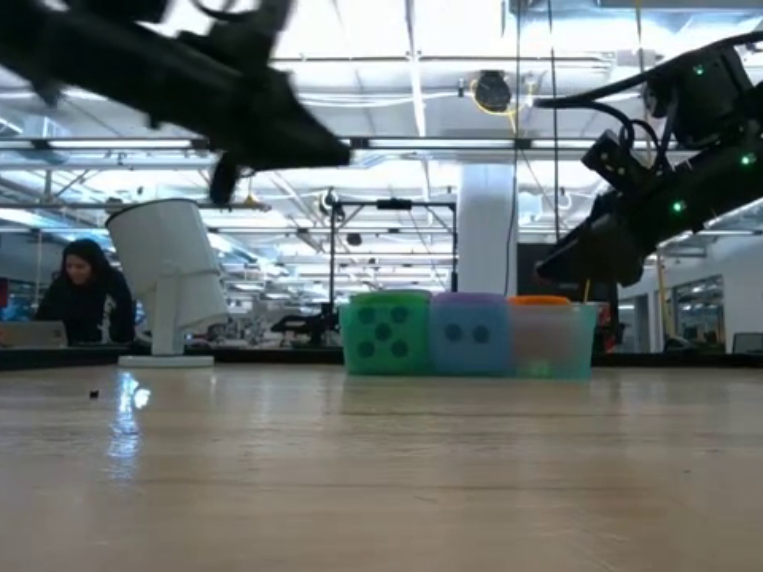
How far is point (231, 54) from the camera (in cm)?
32.3
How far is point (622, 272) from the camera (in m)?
0.404
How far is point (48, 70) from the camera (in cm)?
33.8
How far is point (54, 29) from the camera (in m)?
0.327
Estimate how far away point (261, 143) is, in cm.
39.6
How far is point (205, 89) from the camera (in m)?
0.357
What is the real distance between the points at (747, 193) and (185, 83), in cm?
42.8
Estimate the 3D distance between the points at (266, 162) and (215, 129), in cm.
4.2
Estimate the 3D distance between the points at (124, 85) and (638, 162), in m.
0.386
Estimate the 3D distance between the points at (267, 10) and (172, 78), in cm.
8.7
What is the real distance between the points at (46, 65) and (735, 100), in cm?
49.8
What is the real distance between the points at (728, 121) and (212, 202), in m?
0.432
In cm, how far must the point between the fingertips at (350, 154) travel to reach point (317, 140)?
3.3
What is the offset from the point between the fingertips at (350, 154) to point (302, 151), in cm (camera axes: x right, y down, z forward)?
-3.4, 0.2, -1.6
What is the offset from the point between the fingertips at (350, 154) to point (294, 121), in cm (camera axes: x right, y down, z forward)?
-3.7, -1.8, -2.9
